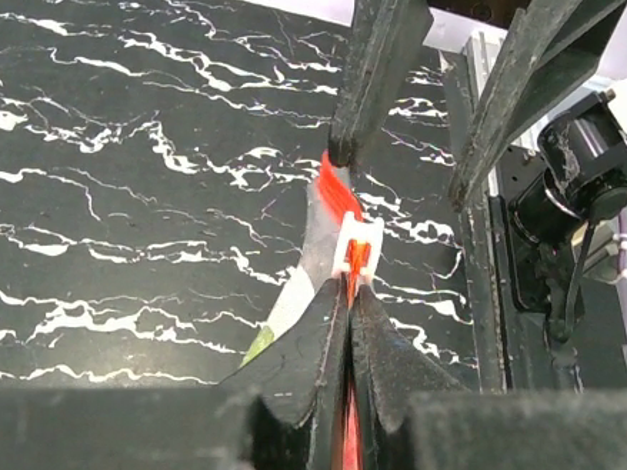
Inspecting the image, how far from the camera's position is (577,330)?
48.7 cm

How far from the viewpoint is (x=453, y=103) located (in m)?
0.628

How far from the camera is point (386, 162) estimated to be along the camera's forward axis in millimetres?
544

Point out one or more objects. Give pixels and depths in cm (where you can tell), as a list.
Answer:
- white slider [359,255]: 13.6 cm
- red zip strip [334,183]

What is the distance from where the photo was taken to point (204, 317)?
0.417 metres

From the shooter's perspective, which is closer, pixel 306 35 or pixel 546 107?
pixel 546 107

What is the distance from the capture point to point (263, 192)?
1.608 feet

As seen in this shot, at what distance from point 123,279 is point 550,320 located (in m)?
0.353

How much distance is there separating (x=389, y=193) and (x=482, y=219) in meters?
0.096

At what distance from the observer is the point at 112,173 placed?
1.524ft

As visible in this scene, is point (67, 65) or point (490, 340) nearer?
point (490, 340)

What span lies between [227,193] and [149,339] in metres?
0.141

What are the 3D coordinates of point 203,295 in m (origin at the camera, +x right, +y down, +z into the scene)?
(-0.082, 0.045, 0.427)

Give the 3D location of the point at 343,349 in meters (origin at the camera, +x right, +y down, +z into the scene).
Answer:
(0.006, 0.022, 0.108)

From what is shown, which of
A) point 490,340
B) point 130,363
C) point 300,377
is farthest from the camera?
point 490,340

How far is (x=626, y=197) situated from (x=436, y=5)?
0.331 m

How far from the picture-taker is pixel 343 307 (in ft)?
0.405

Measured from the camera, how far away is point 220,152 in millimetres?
502
